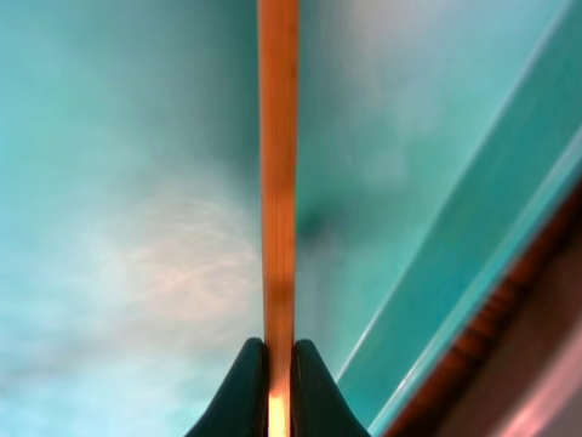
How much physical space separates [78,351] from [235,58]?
107 mm

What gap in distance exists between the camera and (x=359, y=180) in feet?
0.35

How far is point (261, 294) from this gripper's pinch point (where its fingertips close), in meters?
0.03

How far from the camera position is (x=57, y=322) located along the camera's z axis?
12.3cm

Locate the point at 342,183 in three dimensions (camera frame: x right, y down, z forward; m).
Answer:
(0.014, -0.009, 0.108)

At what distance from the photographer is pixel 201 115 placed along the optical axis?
9.6cm

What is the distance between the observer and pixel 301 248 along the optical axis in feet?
0.38

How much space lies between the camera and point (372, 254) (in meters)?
0.12

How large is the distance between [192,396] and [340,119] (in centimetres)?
10.9

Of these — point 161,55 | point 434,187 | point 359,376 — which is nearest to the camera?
point 161,55

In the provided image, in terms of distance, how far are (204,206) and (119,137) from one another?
28 mm

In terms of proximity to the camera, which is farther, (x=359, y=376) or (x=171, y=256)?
(x=359, y=376)

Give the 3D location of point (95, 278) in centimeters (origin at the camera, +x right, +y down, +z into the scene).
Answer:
(-5.9, 1.8, 11.6)

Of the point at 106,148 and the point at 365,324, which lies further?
the point at 365,324

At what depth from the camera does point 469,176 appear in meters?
0.11

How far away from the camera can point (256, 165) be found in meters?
0.10

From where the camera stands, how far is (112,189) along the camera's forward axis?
0.10 meters

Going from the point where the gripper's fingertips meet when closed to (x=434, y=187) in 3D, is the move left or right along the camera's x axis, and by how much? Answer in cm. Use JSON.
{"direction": "right", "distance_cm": 4.3}

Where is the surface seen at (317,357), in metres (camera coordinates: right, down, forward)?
(0.005, 0.029, 0.083)

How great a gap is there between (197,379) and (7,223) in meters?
0.08

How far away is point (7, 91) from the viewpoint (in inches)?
3.60

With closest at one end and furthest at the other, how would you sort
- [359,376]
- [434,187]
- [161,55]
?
[161,55], [434,187], [359,376]

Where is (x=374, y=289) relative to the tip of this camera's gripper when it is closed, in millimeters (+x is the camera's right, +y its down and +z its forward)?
(29, -12, 30)

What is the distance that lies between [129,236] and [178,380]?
0.06 m

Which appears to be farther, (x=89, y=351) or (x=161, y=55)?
(x=89, y=351)

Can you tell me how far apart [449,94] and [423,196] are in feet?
0.09

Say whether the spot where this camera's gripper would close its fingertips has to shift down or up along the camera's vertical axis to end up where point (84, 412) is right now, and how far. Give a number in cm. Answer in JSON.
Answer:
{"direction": "down", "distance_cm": 3.7}
